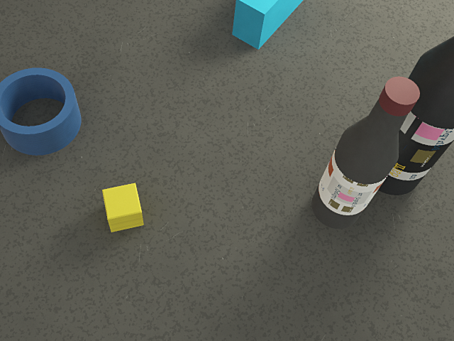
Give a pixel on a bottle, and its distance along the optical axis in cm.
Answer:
(364, 157), 52.2 cm

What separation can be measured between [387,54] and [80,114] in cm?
44.3

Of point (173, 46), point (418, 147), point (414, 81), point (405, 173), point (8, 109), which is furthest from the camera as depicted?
point (173, 46)

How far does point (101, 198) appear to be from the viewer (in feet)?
2.129

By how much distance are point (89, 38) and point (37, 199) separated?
0.255 meters

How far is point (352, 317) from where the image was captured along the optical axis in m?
0.601

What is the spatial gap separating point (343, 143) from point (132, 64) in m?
0.345

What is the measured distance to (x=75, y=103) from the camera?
0.662 metres

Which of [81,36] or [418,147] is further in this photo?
[81,36]

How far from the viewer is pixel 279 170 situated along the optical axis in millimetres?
685

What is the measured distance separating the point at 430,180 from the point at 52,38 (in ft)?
1.787

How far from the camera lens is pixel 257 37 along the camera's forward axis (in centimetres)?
76.1

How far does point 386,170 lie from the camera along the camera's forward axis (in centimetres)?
53.3

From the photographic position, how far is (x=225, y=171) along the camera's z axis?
26.73 inches

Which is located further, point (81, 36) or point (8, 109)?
point (81, 36)

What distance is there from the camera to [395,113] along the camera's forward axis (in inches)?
18.49

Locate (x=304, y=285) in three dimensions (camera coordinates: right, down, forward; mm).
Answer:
(88, 129, 615)

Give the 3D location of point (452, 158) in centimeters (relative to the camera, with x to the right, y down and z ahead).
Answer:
(29.5, -1.6, 71.3)
